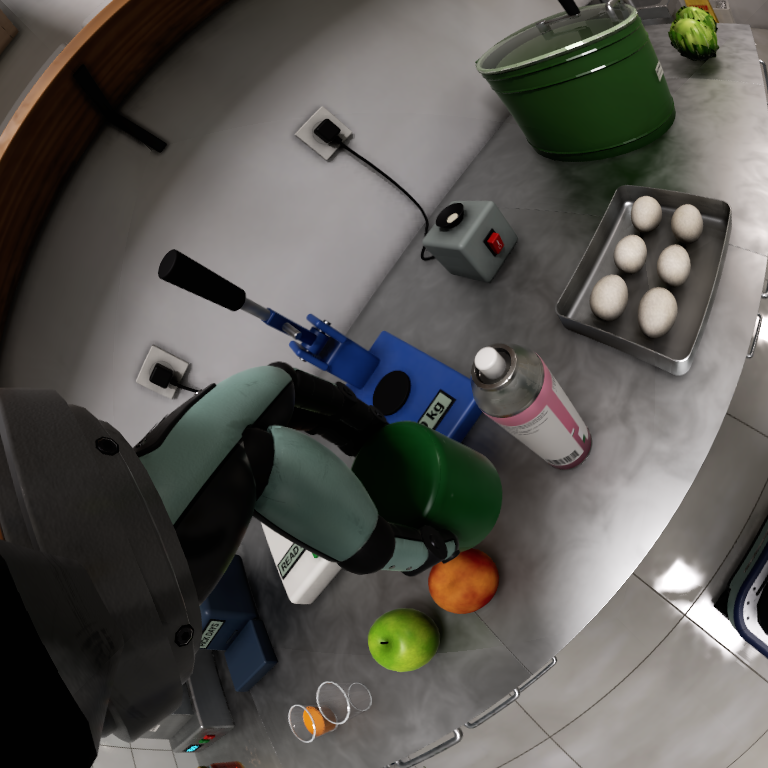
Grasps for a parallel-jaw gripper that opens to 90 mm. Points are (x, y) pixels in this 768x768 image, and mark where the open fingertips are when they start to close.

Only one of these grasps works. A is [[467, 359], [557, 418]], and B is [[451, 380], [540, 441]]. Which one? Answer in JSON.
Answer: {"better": "A", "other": "slips"}

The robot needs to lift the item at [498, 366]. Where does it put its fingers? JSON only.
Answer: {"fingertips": [[472, 357], [564, 391]]}

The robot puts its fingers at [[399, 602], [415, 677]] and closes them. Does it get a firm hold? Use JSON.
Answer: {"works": true}

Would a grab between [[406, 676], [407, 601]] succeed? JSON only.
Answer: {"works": true}

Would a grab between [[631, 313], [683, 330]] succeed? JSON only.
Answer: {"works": true}

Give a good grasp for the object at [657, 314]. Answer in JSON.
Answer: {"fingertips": [[634, 310], [682, 332]]}

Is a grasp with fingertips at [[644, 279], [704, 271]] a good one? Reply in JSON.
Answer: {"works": true}

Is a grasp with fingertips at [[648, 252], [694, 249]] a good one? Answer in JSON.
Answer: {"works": false, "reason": "misses"}

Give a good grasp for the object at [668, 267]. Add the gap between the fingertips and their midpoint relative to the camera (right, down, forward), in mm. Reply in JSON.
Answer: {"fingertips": [[649, 275], [698, 274]], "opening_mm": 62, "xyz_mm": [326, -123, 277]}

